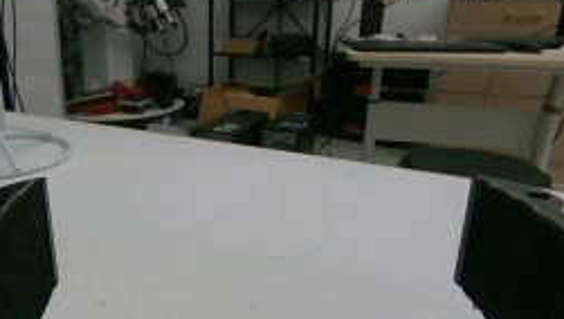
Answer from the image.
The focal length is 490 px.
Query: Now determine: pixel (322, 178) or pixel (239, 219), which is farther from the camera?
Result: Pixel (322, 178).
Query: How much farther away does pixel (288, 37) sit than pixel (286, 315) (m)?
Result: Approx. 2.69 m.
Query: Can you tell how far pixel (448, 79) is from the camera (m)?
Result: Approx. 2.59 m.
